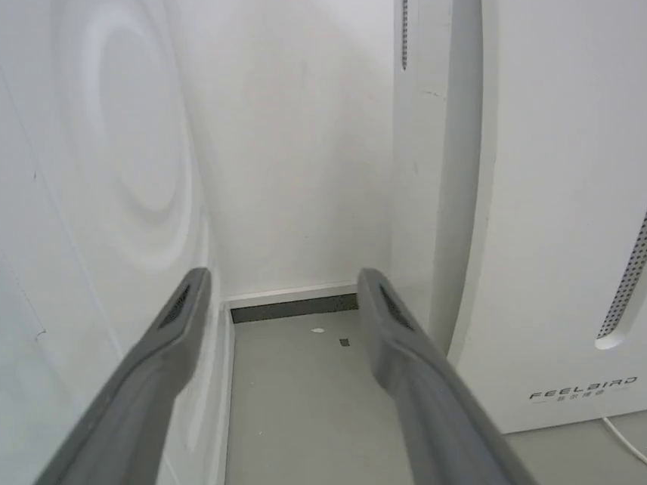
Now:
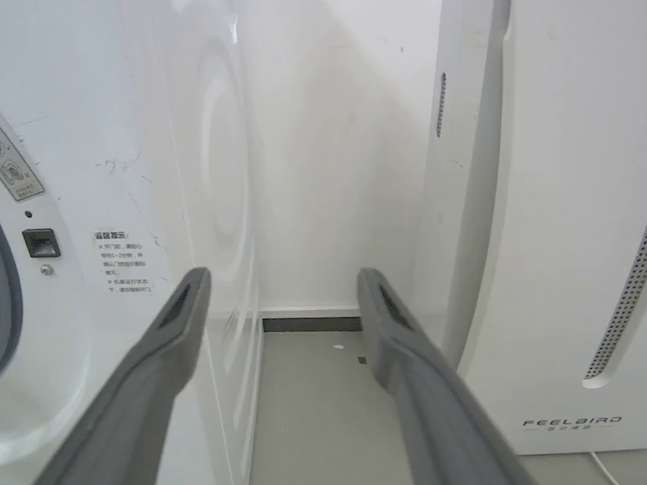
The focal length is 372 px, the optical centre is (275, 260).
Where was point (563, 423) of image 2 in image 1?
[574, 391]
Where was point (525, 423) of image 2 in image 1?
[532, 396]
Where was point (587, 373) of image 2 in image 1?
[599, 332]
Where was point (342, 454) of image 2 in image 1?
[328, 453]
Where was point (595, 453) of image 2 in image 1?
[608, 418]
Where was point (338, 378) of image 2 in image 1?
[318, 366]
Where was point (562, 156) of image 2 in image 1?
[563, 62]
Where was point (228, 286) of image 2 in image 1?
[164, 273]
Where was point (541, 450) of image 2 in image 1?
[550, 422]
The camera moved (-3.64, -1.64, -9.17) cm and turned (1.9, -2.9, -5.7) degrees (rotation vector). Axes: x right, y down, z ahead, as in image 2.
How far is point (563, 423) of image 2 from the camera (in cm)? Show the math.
Same point in image 1: (574, 391)
Lens distortion: too large to triangulate
Depth by eye: about 53.5 cm
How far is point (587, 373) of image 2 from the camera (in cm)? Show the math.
Same point in image 1: (599, 332)
Lens distortion: too large to triangulate
Depth by eye: about 48.6 cm
